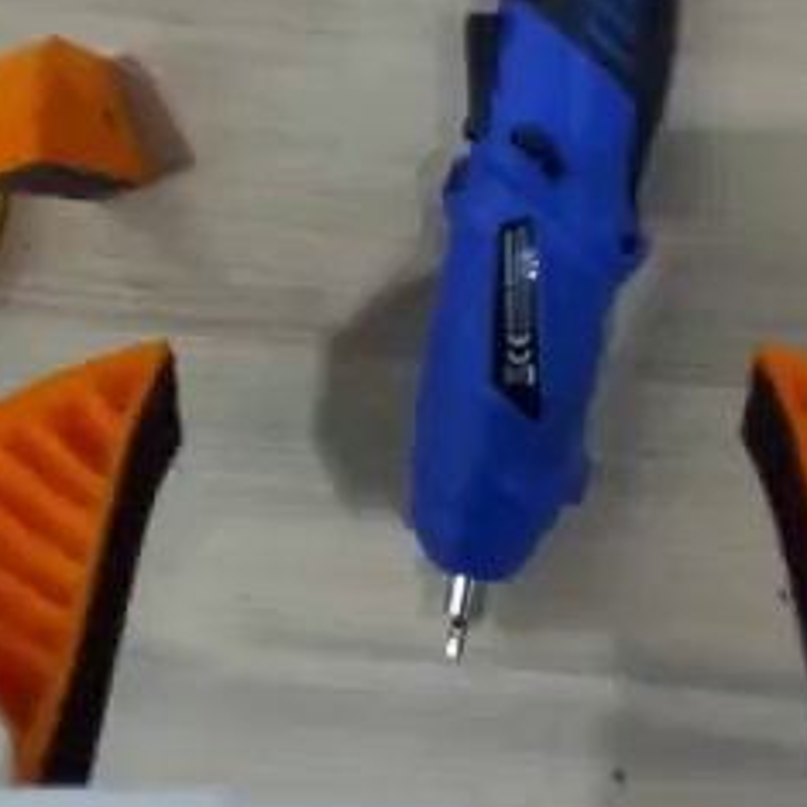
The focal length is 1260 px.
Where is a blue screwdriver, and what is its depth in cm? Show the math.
Position in the image: (571, 49)
Edge pixels: (450, 228), (644, 252)
Size in the image = sqrt((644 - 450)^2 + (252 - 228)^2) = 195 px
Real size ≈ 5.3 cm
Depth = focal length * real size / size in the image = 1260 * 5.3 / 195 = 34.2 cm
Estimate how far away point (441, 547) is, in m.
0.335
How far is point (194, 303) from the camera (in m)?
0.374
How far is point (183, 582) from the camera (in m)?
0.378
